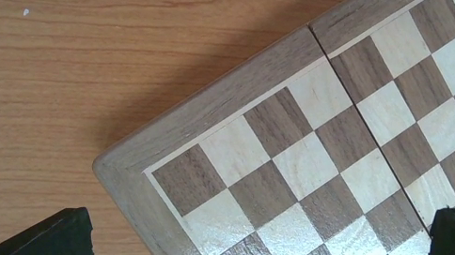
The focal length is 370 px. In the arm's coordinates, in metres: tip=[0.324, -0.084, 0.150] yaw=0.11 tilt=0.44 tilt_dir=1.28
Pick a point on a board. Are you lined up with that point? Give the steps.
Board: pixel (284, 193)
Where the gripper would land: (224, 154)
Offset right in the image ~ 0.035 m
Offset up in the image ~ -0.024 m
Image right, in the arm's axes = (cos(yaw), sin(yaw)) = (cos(0.11), sin(0.11)) = (0.994, 0.110)
Image up, in the arm's axes = (-sin(yaw), cos(yaw)) = (-0.110, 0.994)
Move = offset right * image right + offset up * image up = 0.035 * (0.994, 0.110) + (-0.024) * (-0.110, 0.994) = (0.037, -0.020) m
Target = tip + move = (0.324, -0.084) + (0.037, -0.020) = (0.361, -0.104) m
Length of the move = sqrt(0.037**2 + (-0.020)**2) = 0.042 m
Lined up (within 0.02 m)? 0.042 >= 0.02, so no
